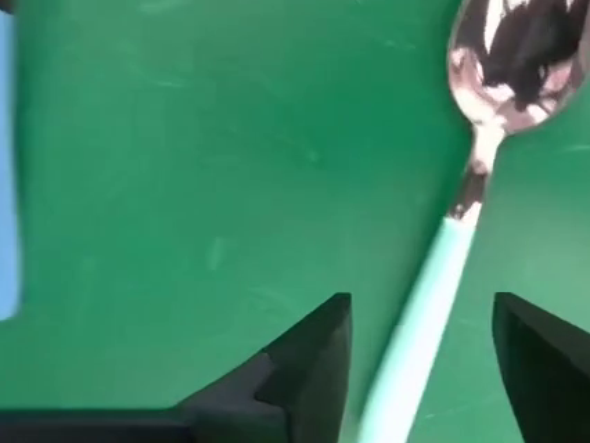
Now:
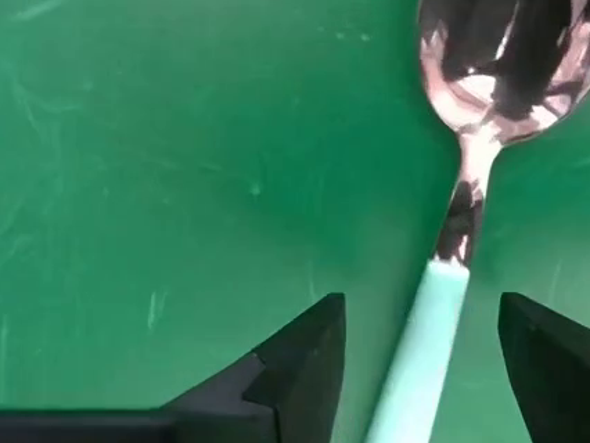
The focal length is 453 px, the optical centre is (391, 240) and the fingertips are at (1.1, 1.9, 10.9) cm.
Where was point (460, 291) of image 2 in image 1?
[466, 243]
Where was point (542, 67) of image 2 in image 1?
[539, 75]
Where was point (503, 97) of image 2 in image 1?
[509, 96]
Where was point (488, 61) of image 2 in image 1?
[499, 69]
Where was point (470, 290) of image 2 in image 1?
[473, 246]
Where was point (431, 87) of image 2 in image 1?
[455, 85]
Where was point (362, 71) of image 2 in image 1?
[404, 71]
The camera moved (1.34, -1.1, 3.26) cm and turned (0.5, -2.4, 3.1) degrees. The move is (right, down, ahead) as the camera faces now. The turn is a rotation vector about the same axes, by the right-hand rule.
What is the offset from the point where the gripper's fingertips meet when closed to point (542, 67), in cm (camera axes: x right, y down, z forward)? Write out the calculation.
In image 1: (539, 75)
Lens distortion: small
With the camera's turn undone = (539, 75) rotated by (-0.5, 2.4, -3.1) degrees = (551, 69)
Shift in x = 551 - 542 = 9 px, too small to triangulate
Estimated depth ~ 9.2 cm
Right of the camera = (x - centre x) * depth / focal length = (542 - 391) * 9.2 / 453 = 3.1 cm
Down from the camera = (y - centre y) * depth / focal length = (67 - 240) * 9.2 / 453 = -3.5 cm
From the fingertips = (right, down, depth) - fingertips = (3.1, -3.5, 9.2) - (1.1, 1.9, 10.9) = (2.0, -5.4, -1.7) cm
If I closed now, would that point be between the fingertips? no
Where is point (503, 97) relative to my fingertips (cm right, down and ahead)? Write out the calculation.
In image 1: (509, 96)
Lens distortion: small
With the camera's turn undone = (509, 96) rotated by (-0.5, 2.4, -3.1) degrees = (521, 92)
Shift in x = 521 - 503 = 18 px
Pixels from centre = 521 - 391 = 130 px
Depth = (focal length * move right - pixels from centre * move ahead) / shift = (453 * 1.34 - 130 * 3.26) / 18 = (607.02 - 423.8) / 18 = 183.22 / 18 = 10.2 cm
Right of the camera = (x - centre x) * depth / focal length = (503 - 391) * 10.2 / 453 = 2.5 cm
Down from the camera = (y - centre y) * depth / focal length = (97 - 240) * 10.2 / 453 = -3.2 cm
From the fingertips = (right, down, depth) - fingertips = (2.5, -3.2, 10.2) - (1.1, 1.9, 10.9) = (1.4, -5.1, -0.7) cm
If I closed now, would that point be between the fingertips? no
